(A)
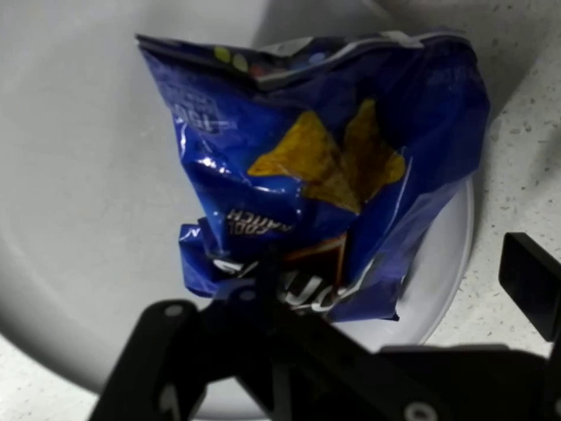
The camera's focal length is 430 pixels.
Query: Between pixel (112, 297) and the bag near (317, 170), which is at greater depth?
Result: pixel (112, 297)
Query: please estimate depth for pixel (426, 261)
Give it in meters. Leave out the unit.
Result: 0.209
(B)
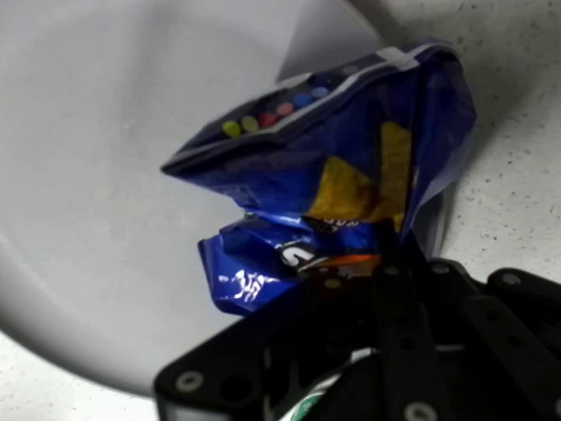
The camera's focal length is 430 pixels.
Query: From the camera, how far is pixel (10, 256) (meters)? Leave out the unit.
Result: 0.251
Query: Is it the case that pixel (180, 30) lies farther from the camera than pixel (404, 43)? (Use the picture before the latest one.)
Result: Yep.
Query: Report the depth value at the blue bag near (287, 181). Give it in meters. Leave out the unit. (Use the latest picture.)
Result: 0.129
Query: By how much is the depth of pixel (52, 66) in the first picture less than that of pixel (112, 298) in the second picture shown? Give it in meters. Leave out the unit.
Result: 0.070
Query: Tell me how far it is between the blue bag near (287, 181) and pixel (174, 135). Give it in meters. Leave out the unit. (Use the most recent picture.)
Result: 0.097
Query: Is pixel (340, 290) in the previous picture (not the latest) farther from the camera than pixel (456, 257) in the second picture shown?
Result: Nope.
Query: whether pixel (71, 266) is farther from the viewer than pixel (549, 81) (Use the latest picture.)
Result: Yep.
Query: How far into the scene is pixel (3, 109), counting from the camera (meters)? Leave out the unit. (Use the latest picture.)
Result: 0.209
